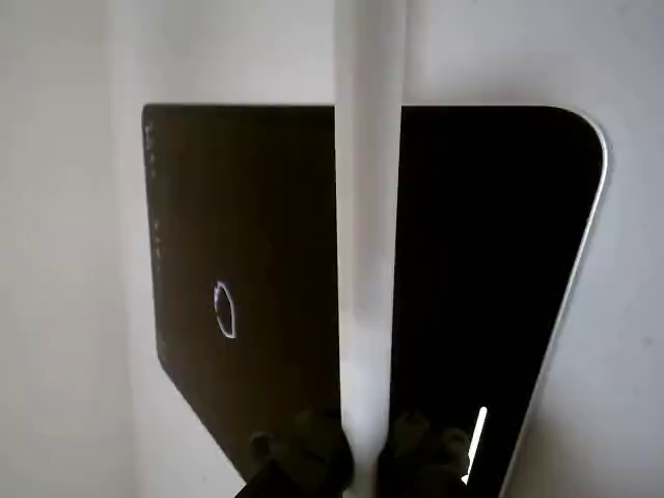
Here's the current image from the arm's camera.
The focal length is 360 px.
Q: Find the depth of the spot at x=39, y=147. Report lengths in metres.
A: 0.366 m.
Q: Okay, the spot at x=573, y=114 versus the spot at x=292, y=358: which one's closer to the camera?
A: The spot at x=573, y=114.
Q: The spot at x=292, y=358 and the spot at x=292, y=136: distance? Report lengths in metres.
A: 0.092 m.
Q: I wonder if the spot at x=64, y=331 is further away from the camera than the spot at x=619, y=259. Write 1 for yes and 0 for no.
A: 1
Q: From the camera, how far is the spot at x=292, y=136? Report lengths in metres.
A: 0.135 m.
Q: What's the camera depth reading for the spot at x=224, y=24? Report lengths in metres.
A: 0.176 m.
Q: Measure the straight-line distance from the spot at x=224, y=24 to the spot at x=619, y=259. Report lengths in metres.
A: 0.187 m.
